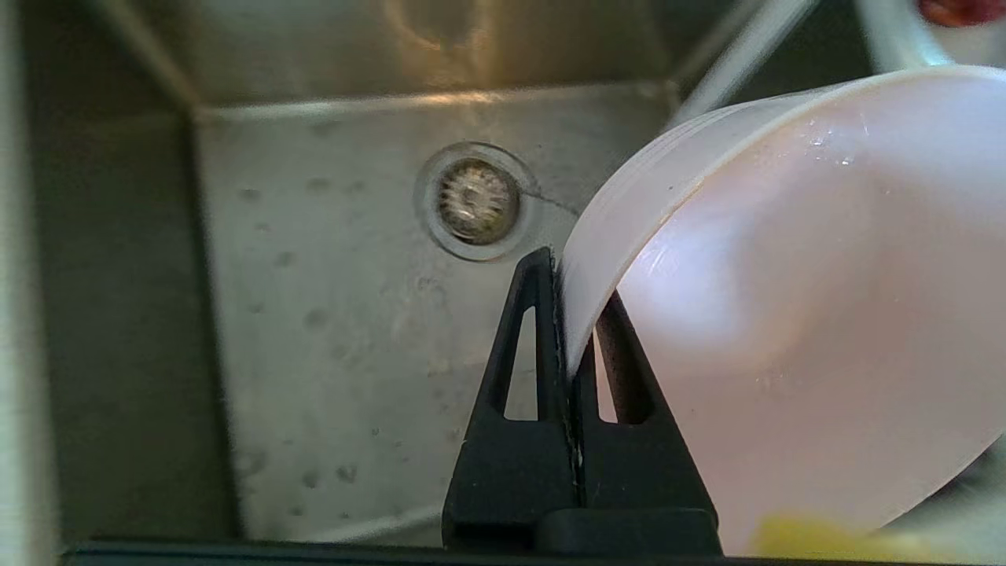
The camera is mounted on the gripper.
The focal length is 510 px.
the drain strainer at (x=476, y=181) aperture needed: 114 mm.
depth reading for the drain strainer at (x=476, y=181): 492 mm.
